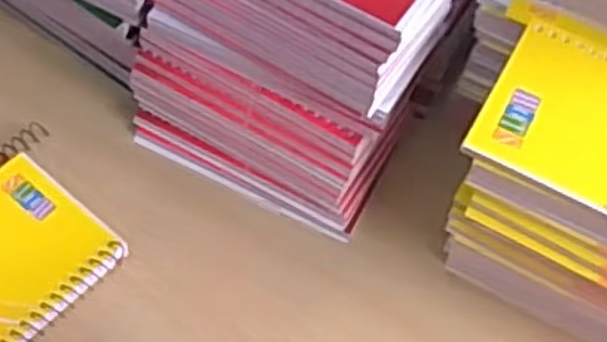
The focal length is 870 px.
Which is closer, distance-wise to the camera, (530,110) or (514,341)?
(530,110)

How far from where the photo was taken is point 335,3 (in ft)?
1.267

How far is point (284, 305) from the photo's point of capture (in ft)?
1.430

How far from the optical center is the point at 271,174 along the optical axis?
1.493 ft

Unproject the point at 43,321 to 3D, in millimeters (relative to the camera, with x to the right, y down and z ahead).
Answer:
(-124, 72, 409)

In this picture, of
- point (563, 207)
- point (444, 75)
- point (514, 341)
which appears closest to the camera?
point (563, 207)

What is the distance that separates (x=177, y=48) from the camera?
447 mm

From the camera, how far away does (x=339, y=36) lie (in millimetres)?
395

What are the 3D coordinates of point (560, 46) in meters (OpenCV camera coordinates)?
(0.115, -0.057, 0.409)

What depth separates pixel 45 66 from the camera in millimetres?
504

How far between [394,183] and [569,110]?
0.113 m

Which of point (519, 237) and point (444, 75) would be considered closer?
point (519, 237)

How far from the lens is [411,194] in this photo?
47.7 centimetres

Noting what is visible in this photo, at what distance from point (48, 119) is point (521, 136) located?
10.20 inches

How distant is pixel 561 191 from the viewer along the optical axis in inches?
14.83

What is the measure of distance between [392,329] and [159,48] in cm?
18.5

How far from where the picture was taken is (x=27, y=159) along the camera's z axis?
453mm

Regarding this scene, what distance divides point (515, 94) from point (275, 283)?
0.147 m

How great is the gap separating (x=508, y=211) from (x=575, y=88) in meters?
0.062

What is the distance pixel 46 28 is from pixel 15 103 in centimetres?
4.8

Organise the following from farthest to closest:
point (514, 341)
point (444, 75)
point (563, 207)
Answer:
1. point (444, 75)
2. point (514, 341)
3. point (563, 207)

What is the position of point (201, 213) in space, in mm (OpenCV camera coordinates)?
(-54, 22, 458)
